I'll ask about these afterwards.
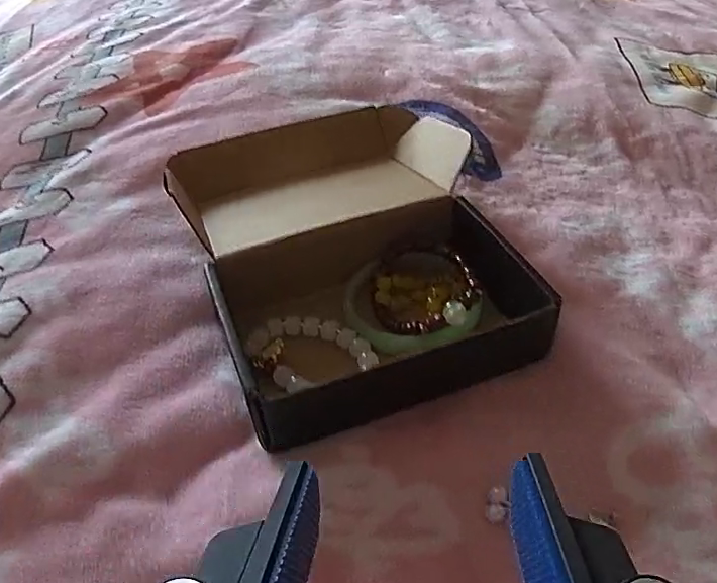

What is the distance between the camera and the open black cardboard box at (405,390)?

27.4 cm

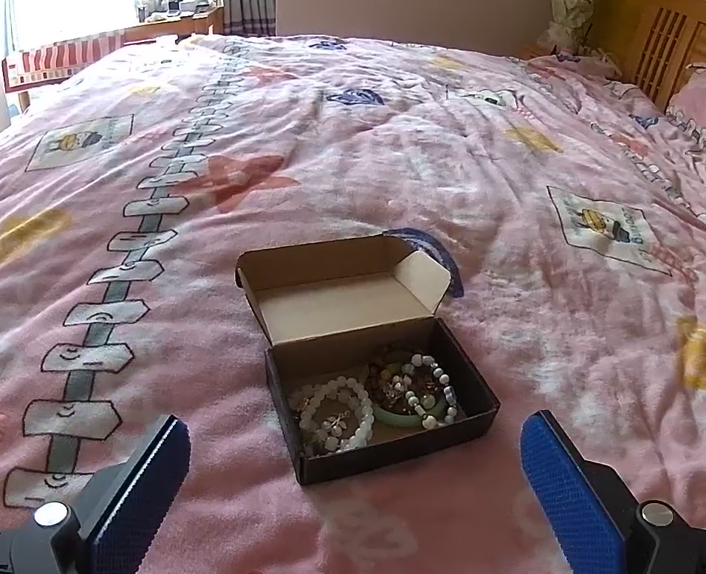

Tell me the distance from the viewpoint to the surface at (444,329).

37.1 cm

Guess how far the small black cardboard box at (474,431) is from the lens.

31.5 cm

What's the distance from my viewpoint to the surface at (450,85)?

107.0 cm

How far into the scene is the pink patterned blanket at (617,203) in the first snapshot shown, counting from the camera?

40.9 cm

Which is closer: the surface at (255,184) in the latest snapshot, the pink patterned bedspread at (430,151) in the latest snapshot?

the surface at (255,184) in the latest snapshot

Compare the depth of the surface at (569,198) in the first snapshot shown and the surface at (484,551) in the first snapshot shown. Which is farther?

the surface at (569,198) in the first snapshot shown

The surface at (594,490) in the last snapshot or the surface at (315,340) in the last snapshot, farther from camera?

the surface at (315,340) in the last snapshot

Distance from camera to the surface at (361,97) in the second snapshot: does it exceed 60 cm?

yes

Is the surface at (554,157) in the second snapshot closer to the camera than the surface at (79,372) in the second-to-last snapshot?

no

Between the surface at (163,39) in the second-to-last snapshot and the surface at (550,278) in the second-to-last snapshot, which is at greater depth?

the surface at (163,39) in the second-to-last snapshot

